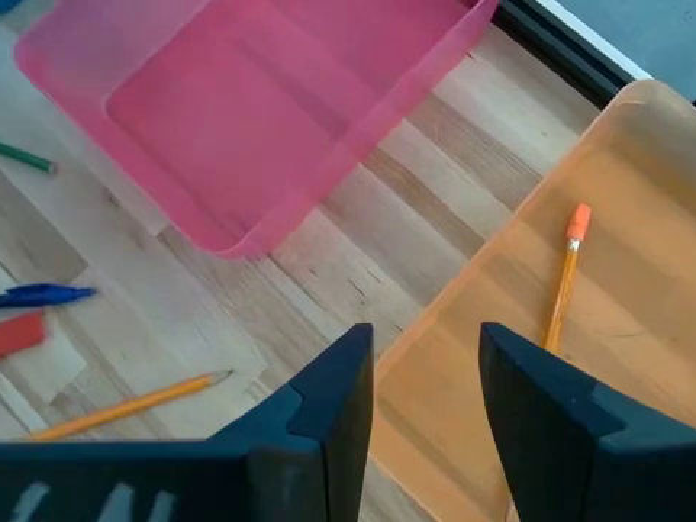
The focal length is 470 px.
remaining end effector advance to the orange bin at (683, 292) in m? About 0.183 meters, forward only.
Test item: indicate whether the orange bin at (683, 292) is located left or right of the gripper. That's right.
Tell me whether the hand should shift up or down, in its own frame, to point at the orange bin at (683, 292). Go down.
